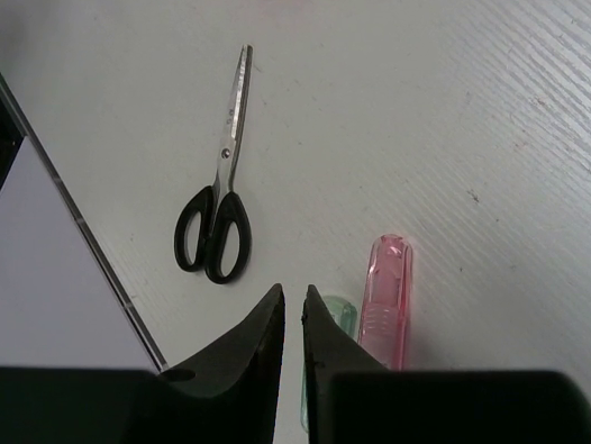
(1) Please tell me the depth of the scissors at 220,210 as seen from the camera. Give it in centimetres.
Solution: roughly 29.6 cm
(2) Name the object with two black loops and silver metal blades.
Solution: A pair of scissors
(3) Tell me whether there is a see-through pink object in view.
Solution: Yes, a see-through pink object with a rounded end lies on the pale surface.
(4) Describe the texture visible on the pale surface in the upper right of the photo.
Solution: It has fine, roughly parallel lines or ridges running across it.
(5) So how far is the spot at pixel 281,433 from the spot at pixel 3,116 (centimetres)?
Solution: roughly 53.5 cm
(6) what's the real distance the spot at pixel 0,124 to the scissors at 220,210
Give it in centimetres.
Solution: roughly 32.6 cm
